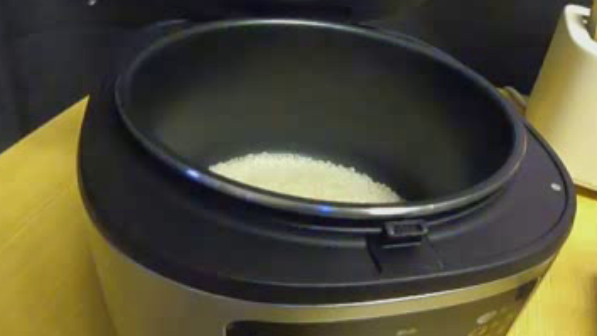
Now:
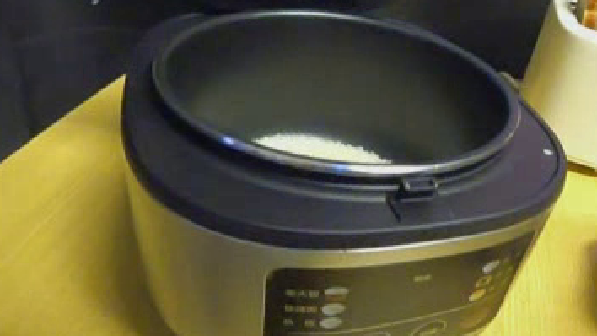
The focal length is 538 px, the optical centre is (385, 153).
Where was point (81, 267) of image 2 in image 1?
[52, 285]
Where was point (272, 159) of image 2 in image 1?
[240, 196]
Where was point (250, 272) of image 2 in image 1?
[208, 322]
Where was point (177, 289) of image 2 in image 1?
[136, 329]
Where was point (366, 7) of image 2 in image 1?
[362, 16]
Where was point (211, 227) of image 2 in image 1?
[166, 274]
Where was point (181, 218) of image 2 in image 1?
[133, 262]
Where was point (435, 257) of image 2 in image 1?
[420, 311]
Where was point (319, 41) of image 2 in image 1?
[309, 53]
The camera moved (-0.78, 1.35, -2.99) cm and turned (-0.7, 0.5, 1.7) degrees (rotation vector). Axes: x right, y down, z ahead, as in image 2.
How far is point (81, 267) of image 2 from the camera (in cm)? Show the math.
In image 1: (52, 285)
Lens distortion: too large to triangulate
Estimated depth ≈ 31.9 cm
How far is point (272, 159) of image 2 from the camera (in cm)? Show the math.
In image 1: (240, 196)
Lens distortion: too large to triangulate
Estimated depth ≈ 21.7 cm
